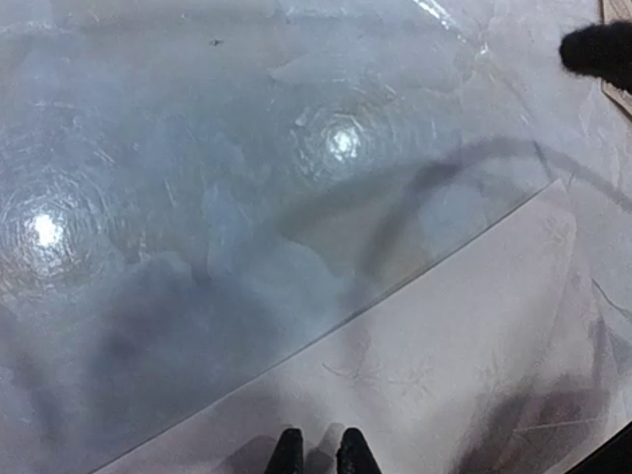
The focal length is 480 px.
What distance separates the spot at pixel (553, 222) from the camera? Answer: About 145 millimeters
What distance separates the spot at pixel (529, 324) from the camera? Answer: About 133 millimeters
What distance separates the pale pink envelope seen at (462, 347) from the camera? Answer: About 121 millimeters
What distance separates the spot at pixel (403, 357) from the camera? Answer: About 114 millimeters
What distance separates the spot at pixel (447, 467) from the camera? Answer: About 115 millimeters
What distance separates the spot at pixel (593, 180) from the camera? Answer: About 160 millimeters
